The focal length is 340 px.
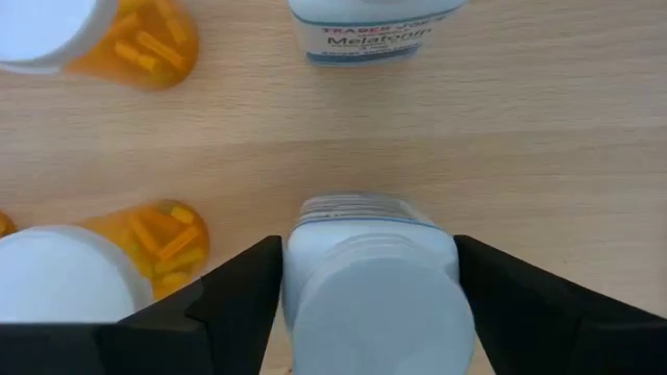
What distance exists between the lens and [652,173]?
0.498 feet

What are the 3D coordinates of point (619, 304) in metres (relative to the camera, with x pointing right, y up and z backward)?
(0.051, -0.021, -0.060)

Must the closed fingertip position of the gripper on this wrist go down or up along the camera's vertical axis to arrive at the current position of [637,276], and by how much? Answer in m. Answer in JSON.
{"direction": "down", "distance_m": 0.022}

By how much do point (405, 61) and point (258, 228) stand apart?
3.77 inches

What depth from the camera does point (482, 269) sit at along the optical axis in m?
0.085

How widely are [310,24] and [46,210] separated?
142 millimetres

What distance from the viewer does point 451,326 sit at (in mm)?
72

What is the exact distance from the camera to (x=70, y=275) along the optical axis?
83 mm

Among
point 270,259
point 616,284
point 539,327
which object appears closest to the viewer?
point 539,327

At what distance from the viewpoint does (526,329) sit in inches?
2.71

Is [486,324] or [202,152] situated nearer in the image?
[486,324]

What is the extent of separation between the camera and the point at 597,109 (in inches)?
5.78

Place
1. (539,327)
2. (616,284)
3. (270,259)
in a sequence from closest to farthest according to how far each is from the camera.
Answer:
(539,327), (270,259), (616,284)

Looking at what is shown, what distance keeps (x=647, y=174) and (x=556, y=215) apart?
0.045m

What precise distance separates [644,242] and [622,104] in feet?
0.215

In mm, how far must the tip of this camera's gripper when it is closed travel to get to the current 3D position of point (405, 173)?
51

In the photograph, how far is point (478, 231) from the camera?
15.3cm

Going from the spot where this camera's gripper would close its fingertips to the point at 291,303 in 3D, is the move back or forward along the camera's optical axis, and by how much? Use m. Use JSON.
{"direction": "back", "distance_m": 0.022}

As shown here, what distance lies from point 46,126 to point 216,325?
0.138 metres

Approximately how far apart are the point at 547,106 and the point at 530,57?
0.022m

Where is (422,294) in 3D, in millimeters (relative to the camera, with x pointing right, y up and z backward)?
(18, -22, -71)

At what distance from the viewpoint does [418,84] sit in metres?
0.143

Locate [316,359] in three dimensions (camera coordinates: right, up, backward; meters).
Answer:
(-0.004, -0.036, -0.071)

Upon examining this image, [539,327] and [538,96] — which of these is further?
[538,96]

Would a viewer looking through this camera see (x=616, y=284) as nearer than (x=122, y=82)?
No

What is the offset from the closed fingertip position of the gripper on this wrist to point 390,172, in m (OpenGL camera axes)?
(0.014, 0.027, -0.038)

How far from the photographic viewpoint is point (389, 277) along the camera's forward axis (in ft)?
0.235
